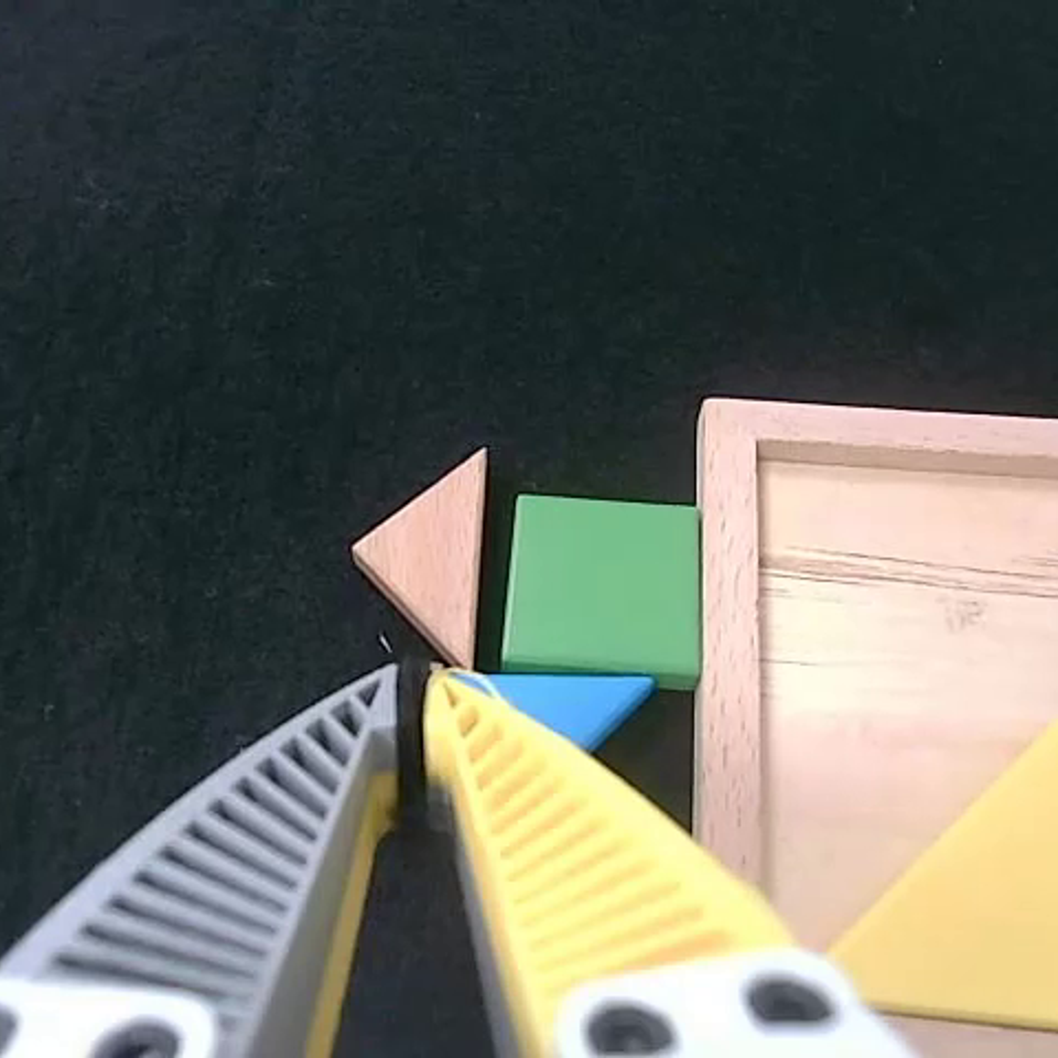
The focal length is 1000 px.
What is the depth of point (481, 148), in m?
0.251
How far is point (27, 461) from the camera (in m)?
0.210
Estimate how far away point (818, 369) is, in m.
0.215
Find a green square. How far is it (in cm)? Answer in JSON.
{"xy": [602, 585], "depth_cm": 18.6}
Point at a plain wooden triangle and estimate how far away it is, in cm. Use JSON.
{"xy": [435, 571], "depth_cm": 19.0}
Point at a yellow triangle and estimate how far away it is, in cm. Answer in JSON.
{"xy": [1037, 884], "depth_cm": 16.0}
